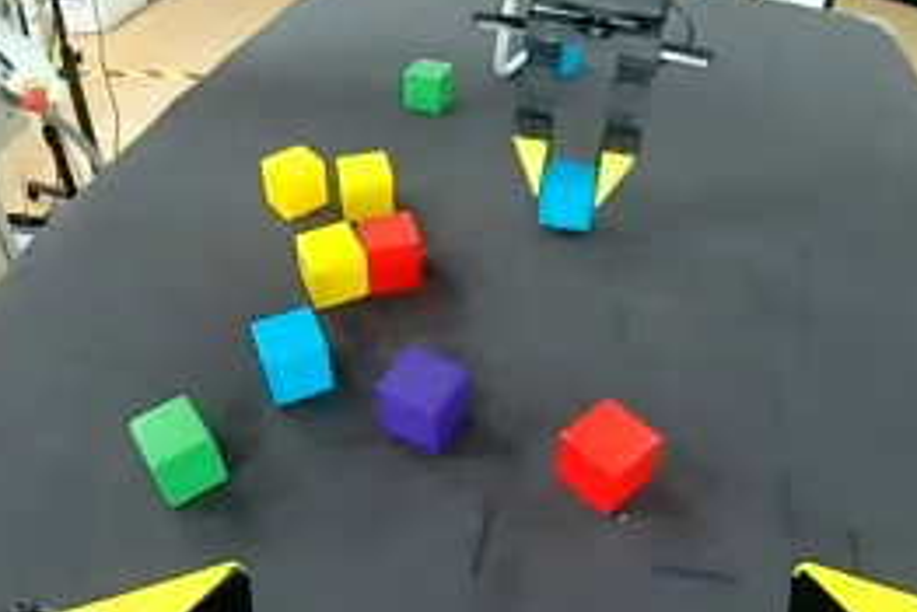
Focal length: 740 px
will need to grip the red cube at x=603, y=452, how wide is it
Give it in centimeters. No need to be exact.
Close to 4 centimeters.

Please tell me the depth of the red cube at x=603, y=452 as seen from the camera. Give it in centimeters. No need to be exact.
Depth: 29 centimeters.

